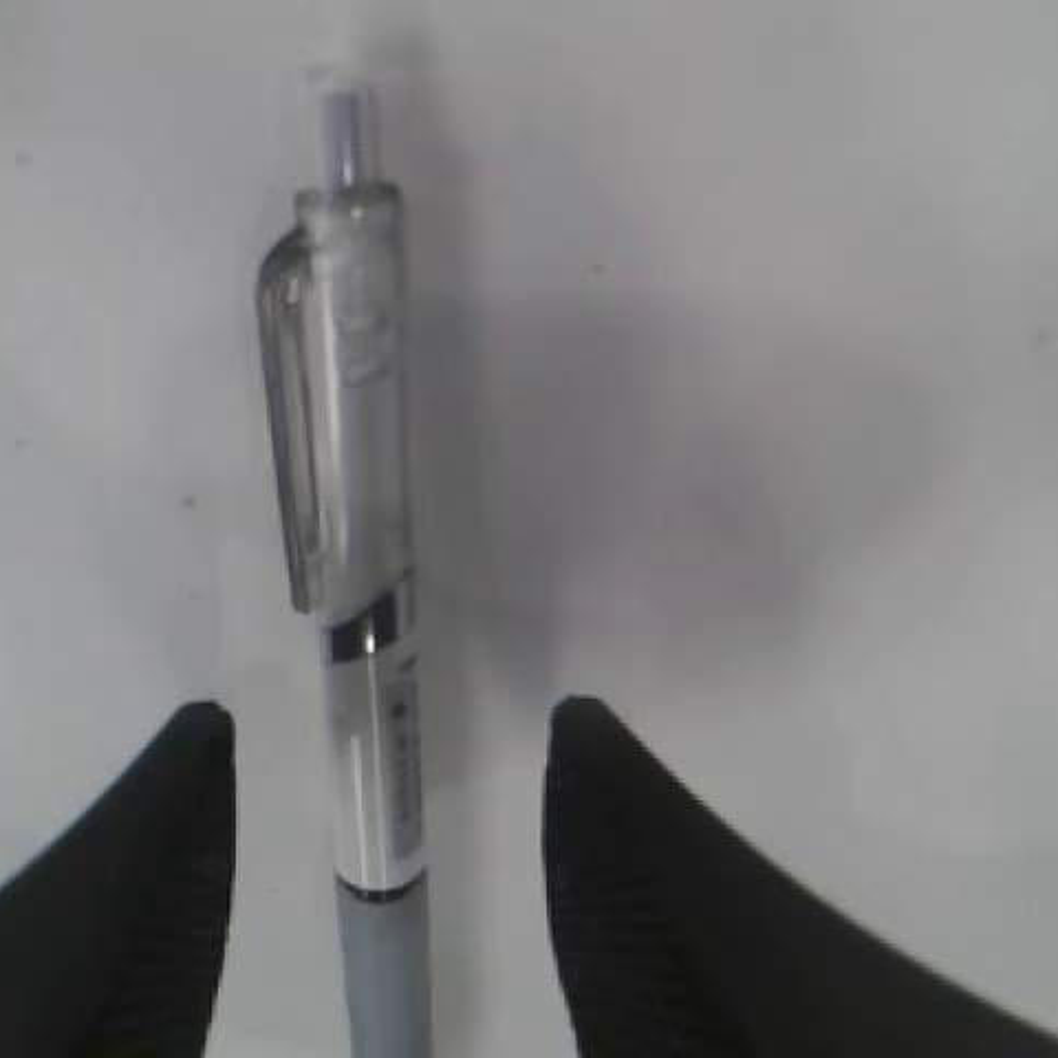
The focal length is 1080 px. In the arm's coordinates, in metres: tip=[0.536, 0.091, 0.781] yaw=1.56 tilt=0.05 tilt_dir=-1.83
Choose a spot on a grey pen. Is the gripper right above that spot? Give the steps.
Grey pen: pixel (331, 276)
Where the gripper would land: (392, 739)
Gap right in the image ≈ -0.007 m
Gap up in the image ≈ 0.054 m
Image right, in the arm's axes = (cos(yaw), sin(yaw)) = (cos(1.56), sin(1.56)) = (0.011, 1.000)
Image up, in the arm's axes = (-sin(yaw), cos(yaw)) = (-1.000, 0.011)
Move = gap right · image right + gap up · image up = -0.007 · (0.011, 1.000) + 0.054 · (-1.000, 0.011) = (-0.054, -0.006) m
New position = tip + move = (0.536, 0.091) + (-0.054, -0.006) = (0.482, 0.085) m
Length of the move = √((-0.054)² + (-0.006)²) = 0.054 m
Lined up (within 0.02 m)? 0.054 ≥ 0.02, so no
